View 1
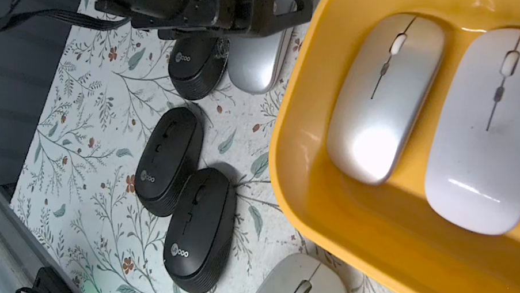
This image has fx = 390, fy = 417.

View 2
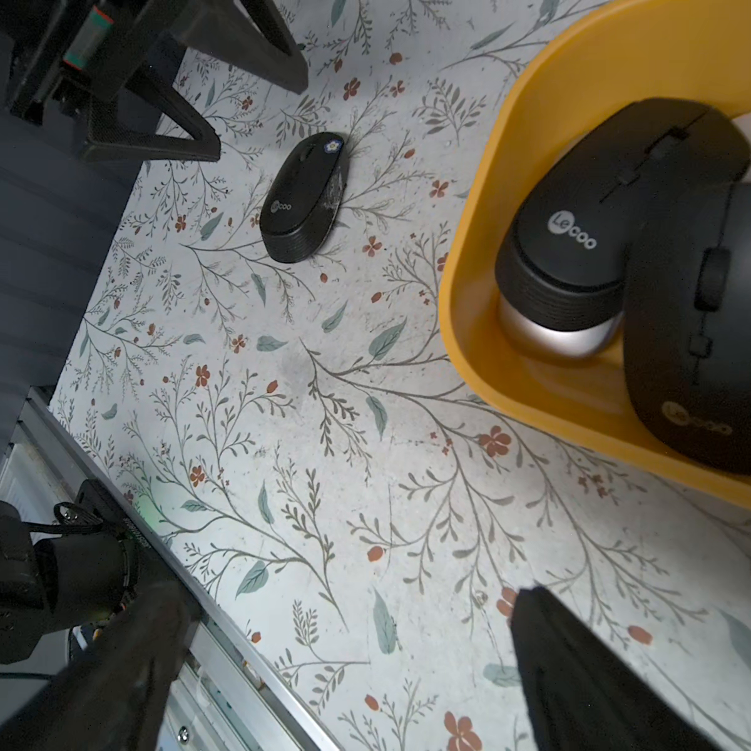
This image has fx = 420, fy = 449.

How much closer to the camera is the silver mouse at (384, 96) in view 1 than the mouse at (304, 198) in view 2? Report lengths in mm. 52 millimetres
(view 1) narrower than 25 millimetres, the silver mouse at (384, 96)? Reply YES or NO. NO
